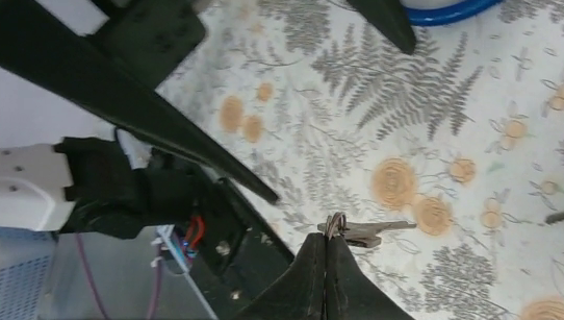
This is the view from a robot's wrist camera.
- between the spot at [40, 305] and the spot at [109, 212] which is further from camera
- the spot at [40, 305]
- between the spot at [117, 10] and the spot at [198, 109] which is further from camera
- the spot at [198, 109]
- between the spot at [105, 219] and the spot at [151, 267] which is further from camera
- the spot at [151, 267]
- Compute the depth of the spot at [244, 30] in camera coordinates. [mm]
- 482 millimeters
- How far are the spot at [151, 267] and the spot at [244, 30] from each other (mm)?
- 323 millimeters
